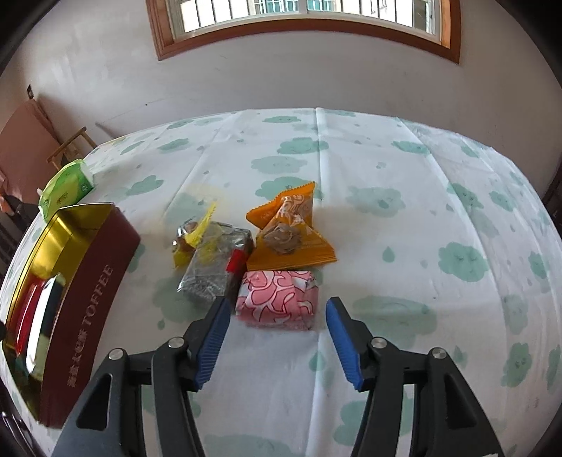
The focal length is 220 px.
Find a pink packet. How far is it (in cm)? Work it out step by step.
Pixel: (278, 299)
Opposite edges: (237, 297), (317, 301)
Size in the image = √((317 − 237)² + (301 − 297)²) = 80 px
True size ≈ 4.9 cm
Distance = focal length × true size ÷ size in the image = 220 × 4.9 ÷ 80 = 13.5 cm
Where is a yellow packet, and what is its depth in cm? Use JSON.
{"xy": [191, 239], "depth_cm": 13.6}
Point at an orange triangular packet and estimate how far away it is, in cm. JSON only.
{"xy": [292, 232], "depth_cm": 15.3}
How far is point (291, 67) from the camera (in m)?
0.748
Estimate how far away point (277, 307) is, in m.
0.120
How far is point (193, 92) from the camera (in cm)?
89.0
